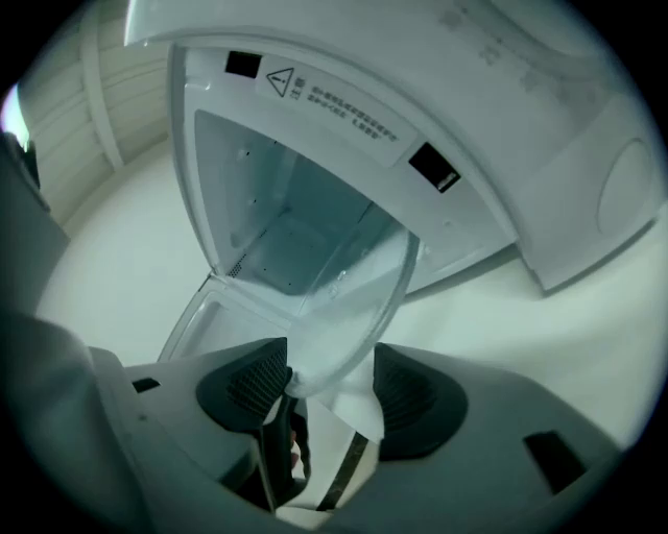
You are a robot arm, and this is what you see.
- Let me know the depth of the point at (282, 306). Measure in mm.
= 309
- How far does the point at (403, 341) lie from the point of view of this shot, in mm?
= 142
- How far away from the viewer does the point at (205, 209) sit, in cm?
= 12.8
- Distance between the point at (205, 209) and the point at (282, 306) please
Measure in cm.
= 23.0
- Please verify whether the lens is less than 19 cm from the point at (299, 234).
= No
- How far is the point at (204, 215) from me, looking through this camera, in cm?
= 13.6
